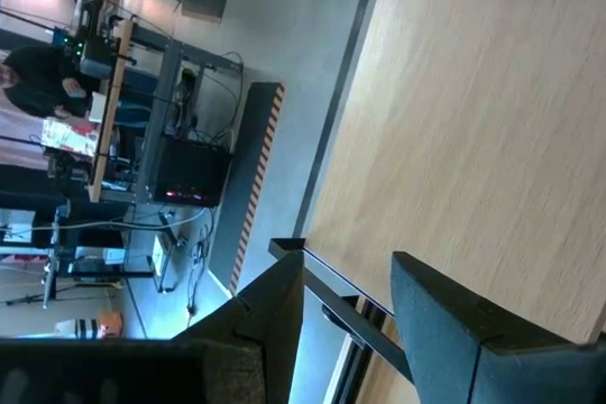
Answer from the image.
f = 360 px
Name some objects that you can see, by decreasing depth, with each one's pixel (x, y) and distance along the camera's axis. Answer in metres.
- black computer tower: [190, 173], 2.730 m
- wooden desk: [124, 31], 2.292 m

